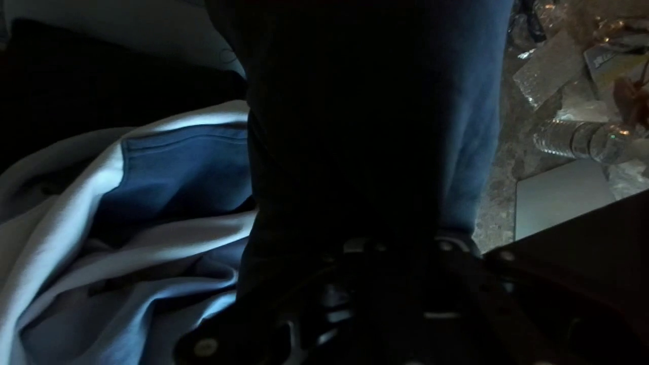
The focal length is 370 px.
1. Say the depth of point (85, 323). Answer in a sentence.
Along the camera's viewing axis, point (85, 323) is 377 millimeters out.
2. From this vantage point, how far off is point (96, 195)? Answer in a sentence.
The distance from the camera to point (96, 195) is 389 millimeters.
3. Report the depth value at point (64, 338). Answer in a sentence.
In this image, the depth of point (64, 338) is roughly 368 millimeters.
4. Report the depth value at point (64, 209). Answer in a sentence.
The camera sees point (64, 209) at a depth of 361 millimeters.
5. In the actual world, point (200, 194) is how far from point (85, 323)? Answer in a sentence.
The direct distance between point (200, 194) and point (85, 323) works out to 179 millimeters.
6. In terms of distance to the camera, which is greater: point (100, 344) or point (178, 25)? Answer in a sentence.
Measured from the camera, the farther of point (100, 344) and point (178, 25) is point (178, 25).
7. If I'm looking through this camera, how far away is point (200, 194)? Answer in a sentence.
The camera's distance to point (200, 194) comes out to 470 millimeters.
